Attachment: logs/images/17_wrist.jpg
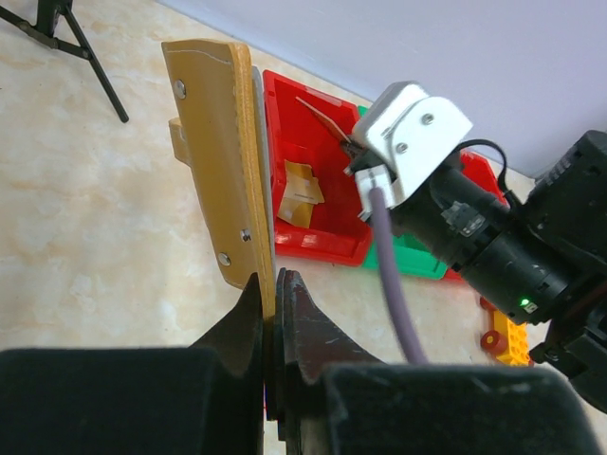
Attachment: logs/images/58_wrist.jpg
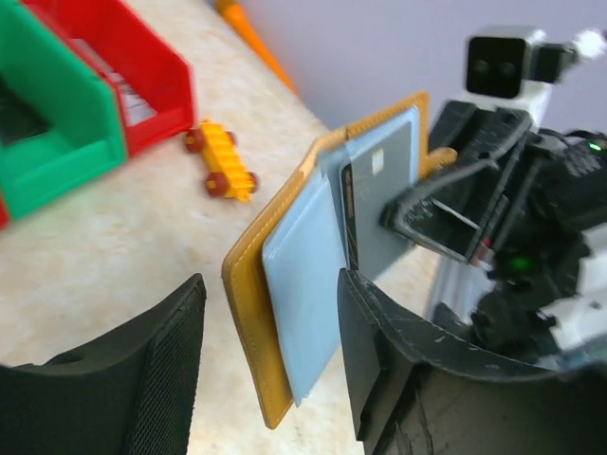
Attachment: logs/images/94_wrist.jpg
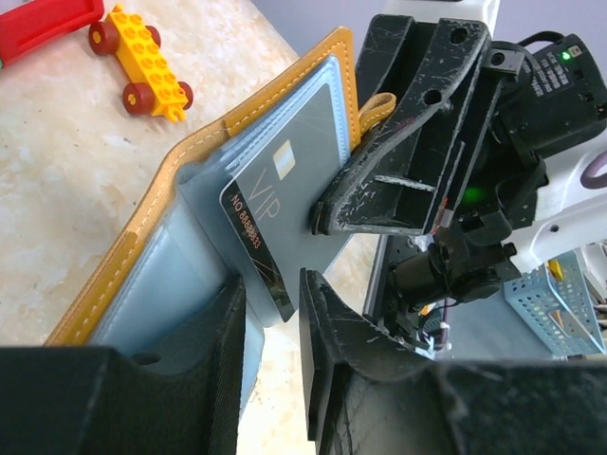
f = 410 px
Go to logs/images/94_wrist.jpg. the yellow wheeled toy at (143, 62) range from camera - 35 cm.
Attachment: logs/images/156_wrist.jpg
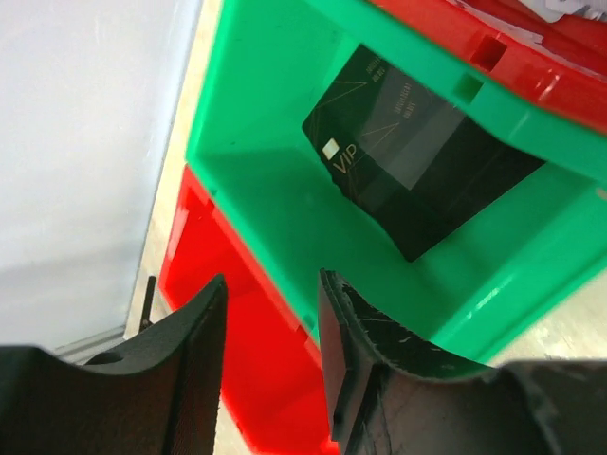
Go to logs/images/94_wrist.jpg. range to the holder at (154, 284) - 10 cm.
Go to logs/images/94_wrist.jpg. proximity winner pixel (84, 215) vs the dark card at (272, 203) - The dark card at (272, 203).
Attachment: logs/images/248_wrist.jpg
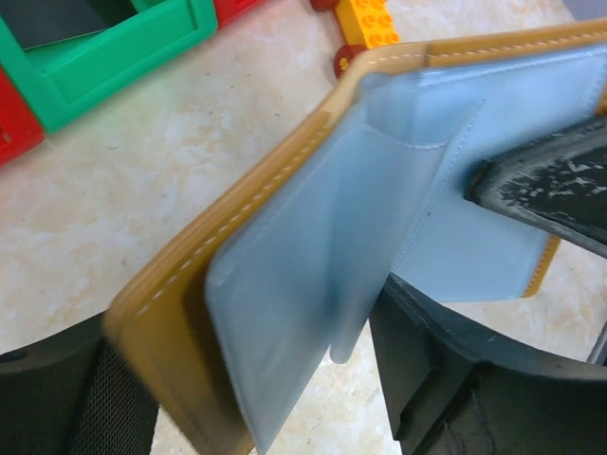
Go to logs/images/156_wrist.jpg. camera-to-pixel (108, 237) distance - 53 cm.
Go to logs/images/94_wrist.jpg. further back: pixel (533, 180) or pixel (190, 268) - Pixel (533, 180).
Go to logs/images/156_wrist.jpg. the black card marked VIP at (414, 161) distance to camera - 21 cm.
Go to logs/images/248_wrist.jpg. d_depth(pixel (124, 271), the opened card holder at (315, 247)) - 13 cm.
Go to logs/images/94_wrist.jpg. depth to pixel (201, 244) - 12 cm.
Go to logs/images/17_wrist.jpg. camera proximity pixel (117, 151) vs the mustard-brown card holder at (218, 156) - The mustard-brown card holder at (218, 156).
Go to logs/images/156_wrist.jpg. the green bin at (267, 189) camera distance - 23 cm.
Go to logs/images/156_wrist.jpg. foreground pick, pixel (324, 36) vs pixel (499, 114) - Pixel (499, 114).
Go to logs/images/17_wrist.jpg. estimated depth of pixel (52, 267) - 28 cm.
